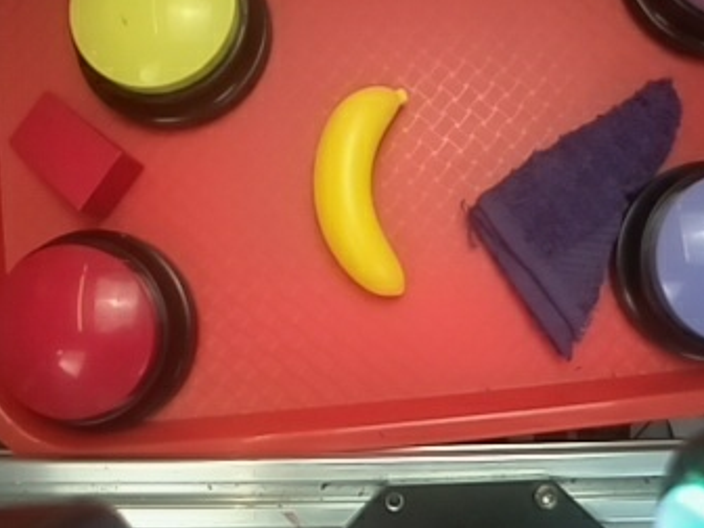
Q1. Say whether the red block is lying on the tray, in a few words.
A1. Yes, it's on the tray.

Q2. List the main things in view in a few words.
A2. Tray, banana, cloth, block, dome buttons, metal rail

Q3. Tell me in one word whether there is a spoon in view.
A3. No

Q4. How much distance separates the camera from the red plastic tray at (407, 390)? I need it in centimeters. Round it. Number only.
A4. 29

